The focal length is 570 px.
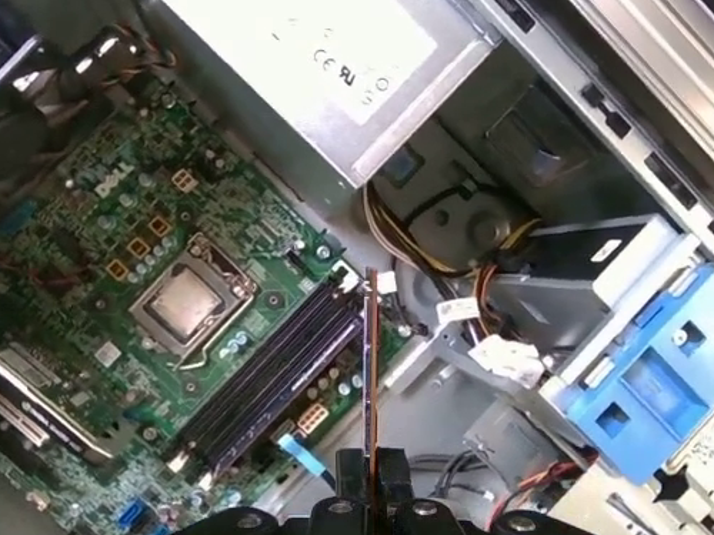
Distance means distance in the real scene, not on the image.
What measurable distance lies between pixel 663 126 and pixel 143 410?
1.018ft

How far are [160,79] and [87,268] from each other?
0.124 meters

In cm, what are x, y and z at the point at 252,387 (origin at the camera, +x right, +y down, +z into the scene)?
(-6.5, 7.4, 34.3)

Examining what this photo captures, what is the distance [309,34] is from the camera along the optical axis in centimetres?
21.2

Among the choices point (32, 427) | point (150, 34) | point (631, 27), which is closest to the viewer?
point (631, 27)

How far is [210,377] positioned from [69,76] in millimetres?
190

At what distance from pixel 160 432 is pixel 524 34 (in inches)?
11.56

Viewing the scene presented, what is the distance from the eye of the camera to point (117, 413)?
0.308 meters

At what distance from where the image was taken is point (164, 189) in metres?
0.342

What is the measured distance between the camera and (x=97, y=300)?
0.337 m

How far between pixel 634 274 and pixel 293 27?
163mm

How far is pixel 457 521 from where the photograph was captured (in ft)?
0.368

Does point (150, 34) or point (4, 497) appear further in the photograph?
point (4, 497)

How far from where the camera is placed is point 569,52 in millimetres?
216

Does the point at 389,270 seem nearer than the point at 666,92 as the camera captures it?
No

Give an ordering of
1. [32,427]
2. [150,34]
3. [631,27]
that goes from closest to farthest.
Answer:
1. [631,27]
2. [150,34]
3. [32,427]

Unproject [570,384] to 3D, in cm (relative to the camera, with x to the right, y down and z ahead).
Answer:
(8.4, 4.6, 22.5)

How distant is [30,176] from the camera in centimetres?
27.5

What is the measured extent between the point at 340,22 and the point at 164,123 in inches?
6.69

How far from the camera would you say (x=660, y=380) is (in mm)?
227

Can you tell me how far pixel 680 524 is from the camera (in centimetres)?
23.1

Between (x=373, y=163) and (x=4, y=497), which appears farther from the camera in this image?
(x=4, y=497)

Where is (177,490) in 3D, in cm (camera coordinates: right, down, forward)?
(-11.4, 14.1, 34.4)
